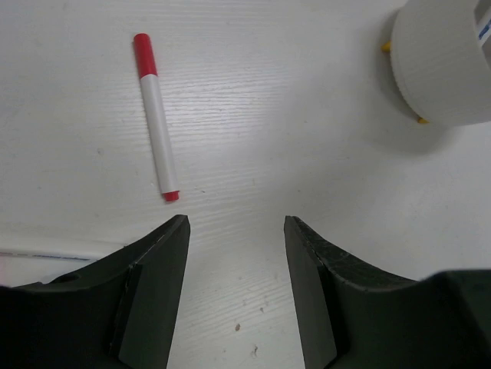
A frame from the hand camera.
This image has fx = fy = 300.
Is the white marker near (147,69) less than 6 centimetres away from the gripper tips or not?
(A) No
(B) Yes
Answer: A
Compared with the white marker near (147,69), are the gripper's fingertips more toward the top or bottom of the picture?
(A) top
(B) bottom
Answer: B
